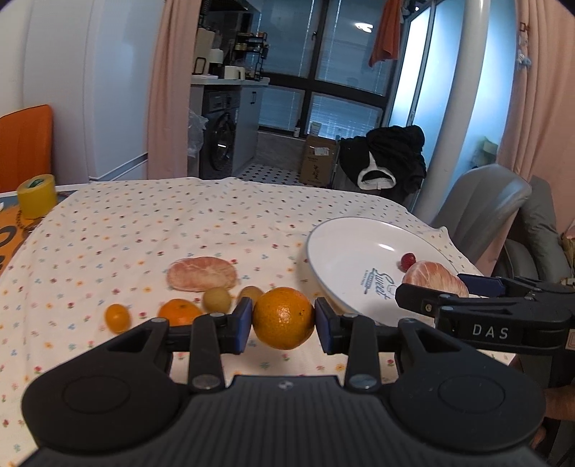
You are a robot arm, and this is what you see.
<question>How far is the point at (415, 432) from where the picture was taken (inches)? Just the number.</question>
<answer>1.6</answer>
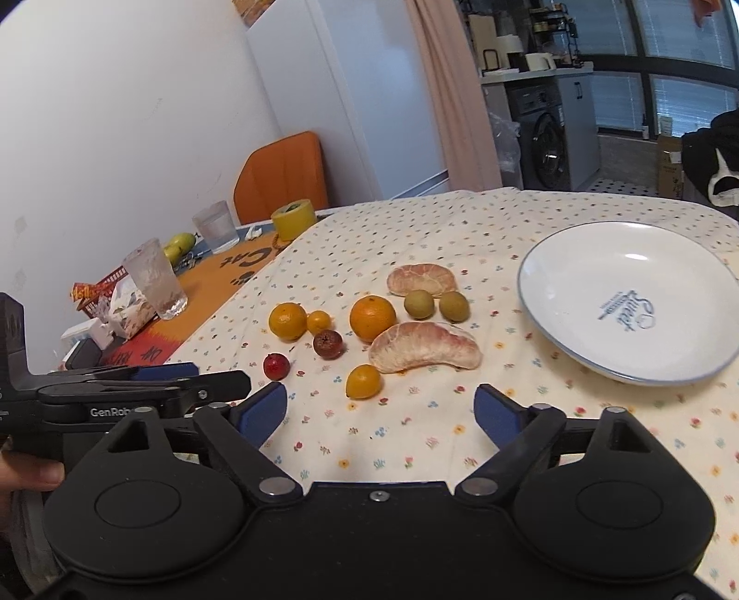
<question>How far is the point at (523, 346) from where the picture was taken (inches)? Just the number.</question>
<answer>9.8</answer>
